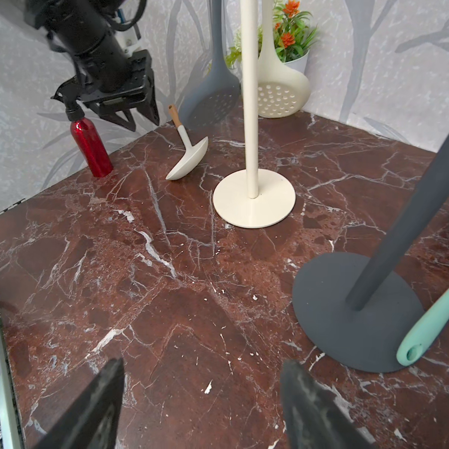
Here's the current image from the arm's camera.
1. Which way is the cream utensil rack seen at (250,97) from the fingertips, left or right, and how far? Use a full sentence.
The arm's lateral step to align the jaws with the cream utensil rack seen at (250,97) is 0.062 m right.
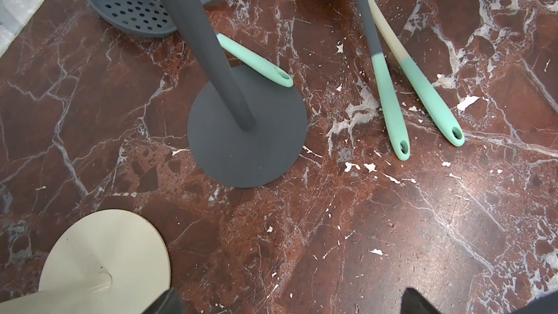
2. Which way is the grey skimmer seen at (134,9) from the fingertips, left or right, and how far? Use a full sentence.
The arm's lateral step to align the jaws with the grey skimmer seen at (134,9) is 0.179 m left.
